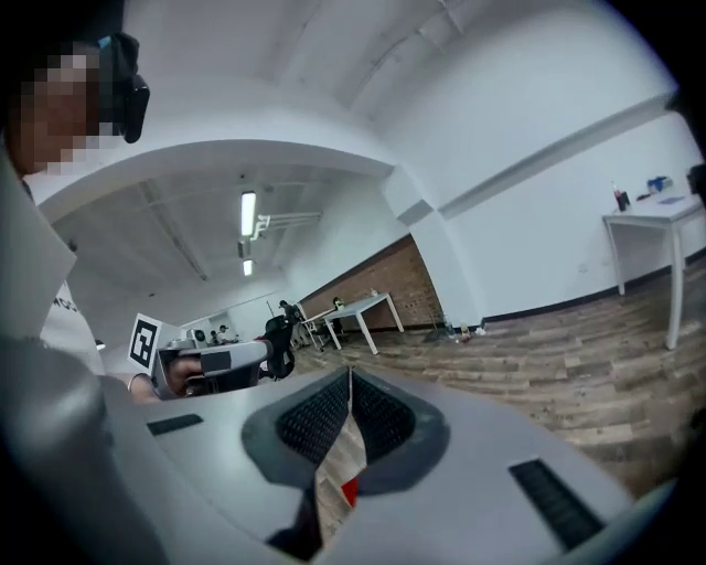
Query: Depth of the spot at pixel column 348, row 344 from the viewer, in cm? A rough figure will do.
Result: 332 cm.
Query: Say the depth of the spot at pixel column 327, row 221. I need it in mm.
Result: Roughly 3339 mm.
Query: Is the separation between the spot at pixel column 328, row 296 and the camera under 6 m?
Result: yes
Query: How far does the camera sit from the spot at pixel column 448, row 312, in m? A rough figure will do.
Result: Somewhere near 1.90 m.
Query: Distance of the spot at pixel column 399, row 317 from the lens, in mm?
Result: Maybe 2803 mm.
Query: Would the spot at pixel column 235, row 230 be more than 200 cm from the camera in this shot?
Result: yes
